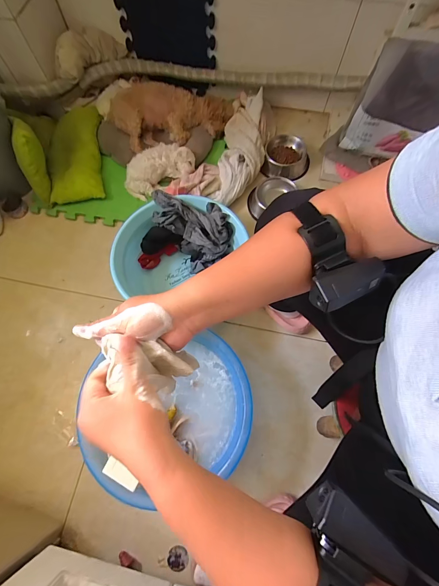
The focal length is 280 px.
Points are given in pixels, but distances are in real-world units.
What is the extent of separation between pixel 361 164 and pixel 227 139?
17.78 inches

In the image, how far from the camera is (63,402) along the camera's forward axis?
2.310 ft

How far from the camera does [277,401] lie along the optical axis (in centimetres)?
70.2

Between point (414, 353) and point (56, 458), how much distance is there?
2.563 ft

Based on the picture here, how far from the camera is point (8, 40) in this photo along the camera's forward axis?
0.845 meters

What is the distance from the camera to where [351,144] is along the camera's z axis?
3.015ft

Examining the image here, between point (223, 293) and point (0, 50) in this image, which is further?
point (0, 50)

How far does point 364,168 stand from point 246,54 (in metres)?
0.579

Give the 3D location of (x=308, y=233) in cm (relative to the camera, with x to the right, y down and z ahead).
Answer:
(8.5, -5.6, 28.1)

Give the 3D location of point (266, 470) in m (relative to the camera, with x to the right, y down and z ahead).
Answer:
(0.106, 0.407, 0.632)

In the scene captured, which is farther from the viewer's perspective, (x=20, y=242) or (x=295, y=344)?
(x=20, y=242)

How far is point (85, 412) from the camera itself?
0.763 feet

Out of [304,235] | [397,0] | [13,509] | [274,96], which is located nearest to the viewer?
[304,235]

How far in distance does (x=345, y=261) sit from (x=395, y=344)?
0.088m

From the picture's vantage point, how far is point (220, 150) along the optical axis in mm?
1032

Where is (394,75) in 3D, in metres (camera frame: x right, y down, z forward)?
(0.414, -0.513, 0.710)

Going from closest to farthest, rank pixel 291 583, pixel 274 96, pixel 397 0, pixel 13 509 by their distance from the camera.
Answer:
pixel 291 583 < pixel 13 509 < pixel 397 0 < pixel 274 96

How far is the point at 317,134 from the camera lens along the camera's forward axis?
42.57 inches

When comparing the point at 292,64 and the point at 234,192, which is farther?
the point at 292,64

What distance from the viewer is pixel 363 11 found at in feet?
2.674

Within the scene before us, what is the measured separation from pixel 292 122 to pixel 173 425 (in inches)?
43.66

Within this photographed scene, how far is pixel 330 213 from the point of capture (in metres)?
0.287

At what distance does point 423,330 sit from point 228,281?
0.171m
